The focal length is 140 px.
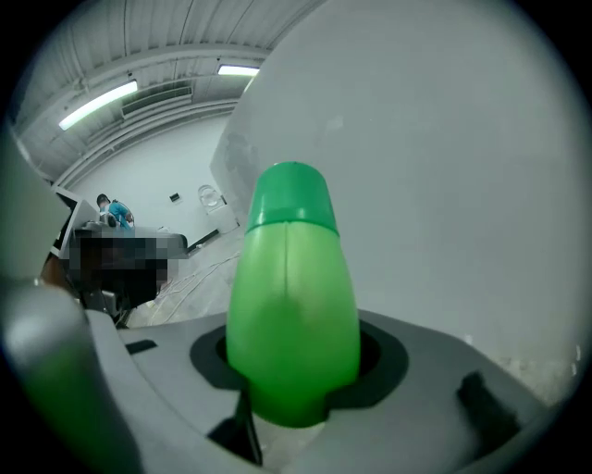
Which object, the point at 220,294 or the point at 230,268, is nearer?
the point at 220,294

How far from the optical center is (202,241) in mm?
2572

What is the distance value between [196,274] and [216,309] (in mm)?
752

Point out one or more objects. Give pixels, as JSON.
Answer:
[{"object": "cleaner bottle", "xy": [292, 305]}]

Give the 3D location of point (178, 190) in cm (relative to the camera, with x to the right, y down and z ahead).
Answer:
(-235.9, -91.0, 218.6)

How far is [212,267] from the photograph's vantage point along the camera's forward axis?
1156 millimetres

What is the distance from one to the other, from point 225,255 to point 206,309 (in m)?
0.714

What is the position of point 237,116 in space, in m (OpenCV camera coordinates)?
(-0.122, -0.240, 0.214)

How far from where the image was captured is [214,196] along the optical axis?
241.8 cm

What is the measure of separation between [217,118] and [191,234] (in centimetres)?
276.8

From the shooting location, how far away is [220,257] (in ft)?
4.200

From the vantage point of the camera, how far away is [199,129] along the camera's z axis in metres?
2.238

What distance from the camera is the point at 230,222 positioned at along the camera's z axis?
2296 mm

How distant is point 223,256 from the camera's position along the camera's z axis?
1.272m

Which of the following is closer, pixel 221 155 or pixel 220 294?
pixel 221 155

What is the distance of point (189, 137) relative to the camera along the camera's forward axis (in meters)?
2.142

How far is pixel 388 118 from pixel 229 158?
0.367 m

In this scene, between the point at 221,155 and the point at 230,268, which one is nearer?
the point at 221,155
